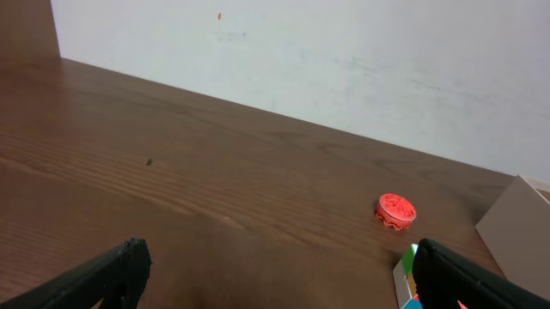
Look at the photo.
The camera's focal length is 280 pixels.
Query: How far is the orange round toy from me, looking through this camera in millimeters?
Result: The camera is 375 millimeters from the orange round toy.
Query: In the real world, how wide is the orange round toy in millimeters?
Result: 49 millimeters
